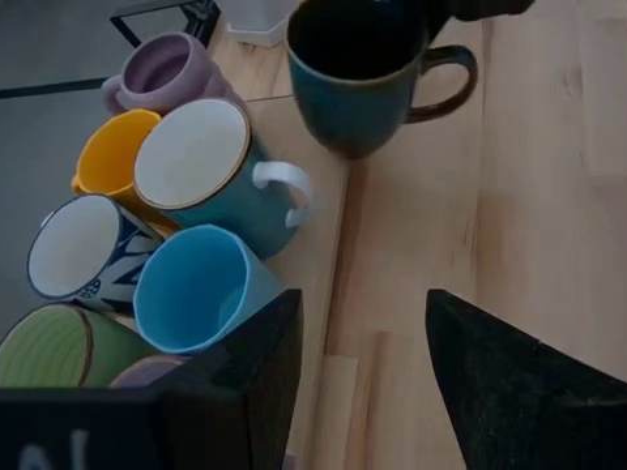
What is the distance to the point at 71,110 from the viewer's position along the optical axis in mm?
2447

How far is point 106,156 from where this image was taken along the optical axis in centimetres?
38.5

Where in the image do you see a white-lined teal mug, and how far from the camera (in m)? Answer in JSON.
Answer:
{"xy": [207, 162], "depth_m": 0.294}

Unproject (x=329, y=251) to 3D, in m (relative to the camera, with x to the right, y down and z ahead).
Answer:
(0.014, 0.014, 0.365)

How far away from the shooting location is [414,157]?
431 millimetres

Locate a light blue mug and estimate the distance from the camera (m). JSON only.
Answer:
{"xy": [193, 294], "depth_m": 0.322}

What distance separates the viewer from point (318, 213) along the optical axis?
386 millimetres

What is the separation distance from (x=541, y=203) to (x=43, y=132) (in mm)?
2744

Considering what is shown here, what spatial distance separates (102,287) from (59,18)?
3427 mm

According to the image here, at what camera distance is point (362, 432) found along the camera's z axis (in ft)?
1.095

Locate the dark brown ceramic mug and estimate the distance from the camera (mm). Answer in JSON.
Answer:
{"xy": [357, 71], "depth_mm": 342}

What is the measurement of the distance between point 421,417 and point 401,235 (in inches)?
6.28

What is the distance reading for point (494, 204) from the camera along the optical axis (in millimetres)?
381

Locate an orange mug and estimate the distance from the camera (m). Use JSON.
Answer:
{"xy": [115, 145], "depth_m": 0.389}

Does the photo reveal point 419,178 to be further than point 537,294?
Yes

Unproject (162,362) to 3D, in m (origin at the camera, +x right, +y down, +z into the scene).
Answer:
(-0.089, 0.076, 0.254)

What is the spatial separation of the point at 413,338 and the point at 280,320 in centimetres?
29.1

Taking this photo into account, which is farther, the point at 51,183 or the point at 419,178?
the point at 51,183

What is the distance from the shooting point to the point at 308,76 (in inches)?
11.18

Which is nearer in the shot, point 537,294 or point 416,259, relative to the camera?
point 537,294

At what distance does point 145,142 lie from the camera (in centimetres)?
32.1

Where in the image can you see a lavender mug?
[167, 71]

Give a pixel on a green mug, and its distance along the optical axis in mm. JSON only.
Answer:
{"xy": [45, 345], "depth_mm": 285}
